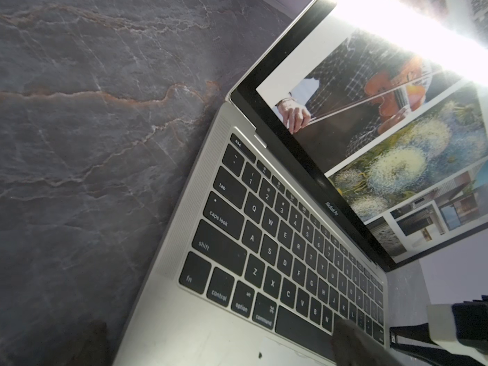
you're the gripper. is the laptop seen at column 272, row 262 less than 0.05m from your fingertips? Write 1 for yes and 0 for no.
0
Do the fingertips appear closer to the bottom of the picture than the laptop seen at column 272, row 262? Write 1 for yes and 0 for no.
1
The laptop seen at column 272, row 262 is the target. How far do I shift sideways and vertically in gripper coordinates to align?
right 0.042m, then down 0.023m
